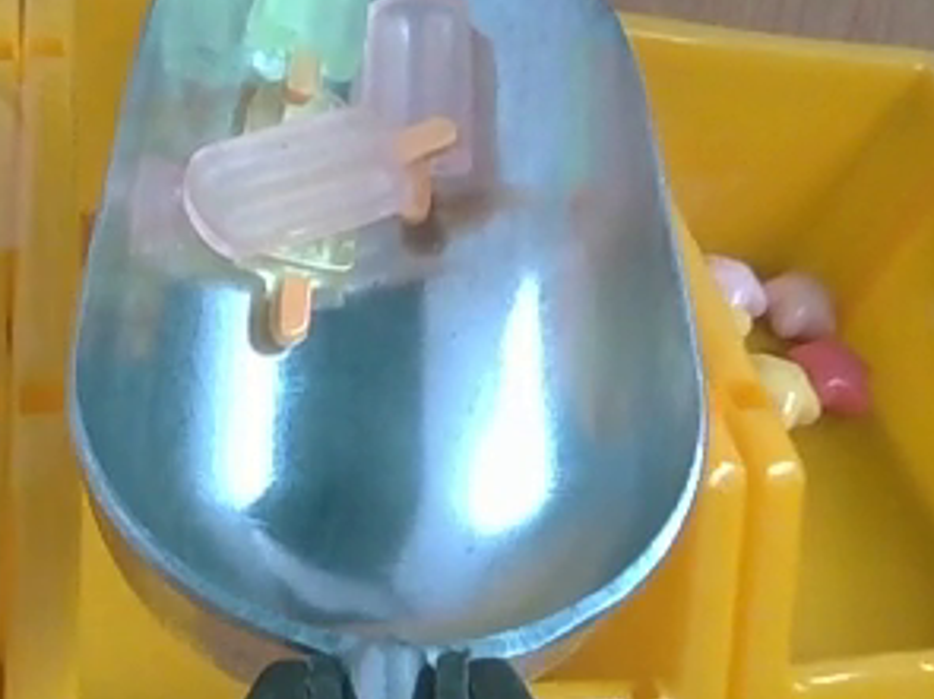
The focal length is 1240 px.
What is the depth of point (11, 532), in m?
0.183
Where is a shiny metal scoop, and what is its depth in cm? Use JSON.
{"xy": [460, 472], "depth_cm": 11.7}
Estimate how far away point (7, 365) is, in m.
0.198
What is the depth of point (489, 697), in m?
0.084
